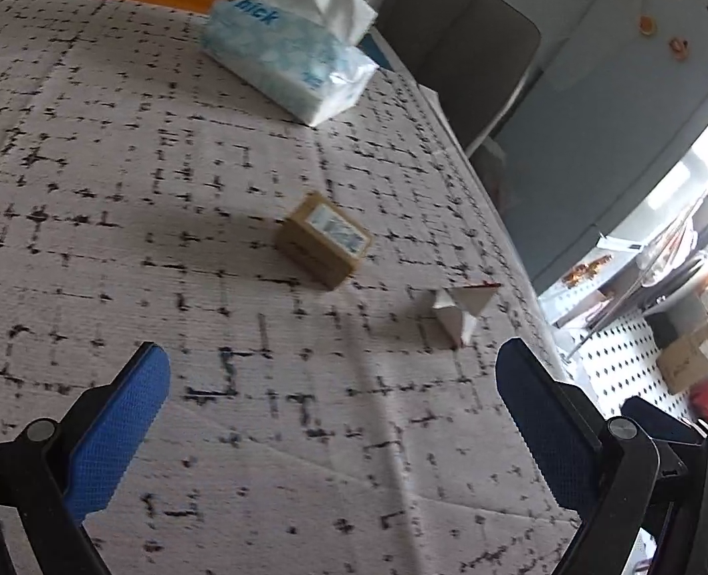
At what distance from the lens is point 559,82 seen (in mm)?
1038

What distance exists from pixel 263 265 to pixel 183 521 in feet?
0.462

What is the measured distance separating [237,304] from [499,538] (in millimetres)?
198

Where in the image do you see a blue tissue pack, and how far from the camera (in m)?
[291,56], 0.292 m

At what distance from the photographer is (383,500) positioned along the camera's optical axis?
0.592 feet

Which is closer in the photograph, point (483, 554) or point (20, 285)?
point (20, 285)

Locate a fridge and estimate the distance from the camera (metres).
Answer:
(652, 69), 0.768 metres

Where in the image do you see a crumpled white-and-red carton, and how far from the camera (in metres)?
(457,313), 0.257 metres

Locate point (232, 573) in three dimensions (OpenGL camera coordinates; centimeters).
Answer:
(-4.5, -11.8, -13.2)

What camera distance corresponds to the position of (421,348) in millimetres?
247

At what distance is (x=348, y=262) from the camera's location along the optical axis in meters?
0.219

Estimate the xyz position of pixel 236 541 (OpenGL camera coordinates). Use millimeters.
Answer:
(-45, -106, -141)

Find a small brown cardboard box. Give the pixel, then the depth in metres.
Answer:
(325, 239), 0.217 metres

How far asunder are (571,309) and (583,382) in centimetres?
35.2

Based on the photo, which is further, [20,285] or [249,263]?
[249,263]

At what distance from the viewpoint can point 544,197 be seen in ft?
3.746

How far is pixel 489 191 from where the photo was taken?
1249mm

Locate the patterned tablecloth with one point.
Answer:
(31, 202)

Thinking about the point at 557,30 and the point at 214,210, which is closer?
the point at 214,210

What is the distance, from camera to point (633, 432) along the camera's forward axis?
6.9 centimetres

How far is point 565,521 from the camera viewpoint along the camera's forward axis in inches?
8.62

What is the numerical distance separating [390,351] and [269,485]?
10.5 cm
